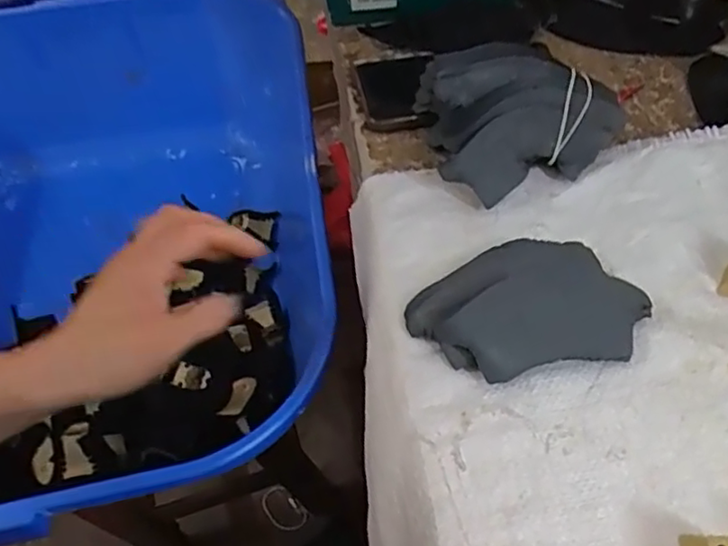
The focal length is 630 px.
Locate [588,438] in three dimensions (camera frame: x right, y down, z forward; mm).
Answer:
(123, 90, 328)

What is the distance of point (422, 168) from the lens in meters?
0.465

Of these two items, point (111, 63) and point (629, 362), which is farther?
point (111, 63)

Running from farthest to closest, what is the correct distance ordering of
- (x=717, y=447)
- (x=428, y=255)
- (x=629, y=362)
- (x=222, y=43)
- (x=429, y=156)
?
(x=222, y=43)
(x=429, y=156)
(x=428, y=255)
(x=629, y=362)
(x=717, y=447)

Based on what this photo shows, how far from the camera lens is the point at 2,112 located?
2.700 ft

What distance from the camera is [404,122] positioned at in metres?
0.483

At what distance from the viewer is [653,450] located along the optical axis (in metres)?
0.321

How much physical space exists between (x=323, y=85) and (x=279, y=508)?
751mm

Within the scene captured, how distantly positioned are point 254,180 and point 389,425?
0.569 m

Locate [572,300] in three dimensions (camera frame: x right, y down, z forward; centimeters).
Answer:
(12.4, 1.6, 36.0)

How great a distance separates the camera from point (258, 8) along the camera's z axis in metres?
0.774

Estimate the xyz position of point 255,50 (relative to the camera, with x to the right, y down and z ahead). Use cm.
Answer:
(-12.9, -27.2, 80.5)

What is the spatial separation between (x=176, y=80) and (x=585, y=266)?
63.9 centimetres

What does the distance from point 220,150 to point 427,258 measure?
1.750 feet

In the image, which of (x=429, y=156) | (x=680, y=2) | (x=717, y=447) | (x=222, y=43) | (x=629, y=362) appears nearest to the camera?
(x=717, y=447)

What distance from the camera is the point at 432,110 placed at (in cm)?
48.1

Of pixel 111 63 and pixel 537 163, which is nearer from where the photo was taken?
pixel 537 163

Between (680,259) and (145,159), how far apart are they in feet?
2.307

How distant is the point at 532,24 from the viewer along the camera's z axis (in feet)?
1.826

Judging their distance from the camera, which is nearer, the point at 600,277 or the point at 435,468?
the point at 435,468

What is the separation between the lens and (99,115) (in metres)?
0.853

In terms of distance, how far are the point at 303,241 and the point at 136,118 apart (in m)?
0.300

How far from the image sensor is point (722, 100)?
1.630 ft
